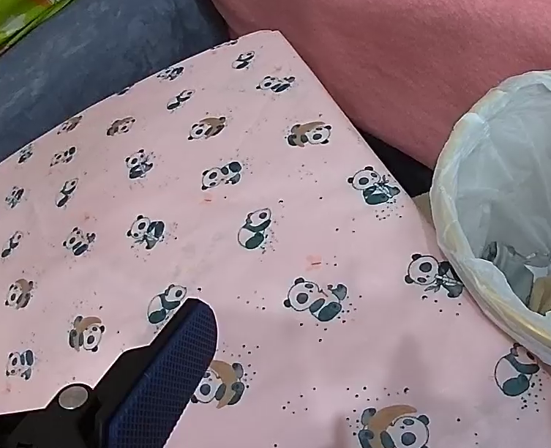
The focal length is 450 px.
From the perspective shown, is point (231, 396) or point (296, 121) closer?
point (231, 396)

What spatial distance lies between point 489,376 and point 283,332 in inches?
4.44

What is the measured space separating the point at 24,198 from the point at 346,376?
1.238 ft

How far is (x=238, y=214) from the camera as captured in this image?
31.7 cm

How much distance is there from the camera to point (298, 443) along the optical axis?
8.30 inches

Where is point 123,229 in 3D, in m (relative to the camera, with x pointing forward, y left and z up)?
(0.346, 0.122, -0.007)

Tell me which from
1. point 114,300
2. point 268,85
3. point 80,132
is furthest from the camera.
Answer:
point 80,132

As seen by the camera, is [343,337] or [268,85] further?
[268,85]

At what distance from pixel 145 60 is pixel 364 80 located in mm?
403

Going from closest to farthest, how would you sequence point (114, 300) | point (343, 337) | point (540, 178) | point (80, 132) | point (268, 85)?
point (343, 337) < point (114, 300) < point (540, 178) < point (268, 85) < point (80, 132)

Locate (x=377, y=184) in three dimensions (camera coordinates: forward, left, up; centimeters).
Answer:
(29.2, -6.8, 2.6)

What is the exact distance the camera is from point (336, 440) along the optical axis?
0.205m

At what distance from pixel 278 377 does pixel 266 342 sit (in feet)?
0.073

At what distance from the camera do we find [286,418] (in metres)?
0.220

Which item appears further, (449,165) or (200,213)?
(200,213)

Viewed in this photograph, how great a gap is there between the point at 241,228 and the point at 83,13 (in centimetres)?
77.0

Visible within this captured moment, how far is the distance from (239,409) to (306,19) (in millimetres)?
453

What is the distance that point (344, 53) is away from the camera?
50.8cm

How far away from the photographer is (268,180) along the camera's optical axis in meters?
0.327

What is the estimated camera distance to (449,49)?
0.382m

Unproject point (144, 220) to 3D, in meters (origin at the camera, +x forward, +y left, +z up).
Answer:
(0.344, 0.104, 0.000)

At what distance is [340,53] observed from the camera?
514mm

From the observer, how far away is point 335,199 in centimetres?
29.6
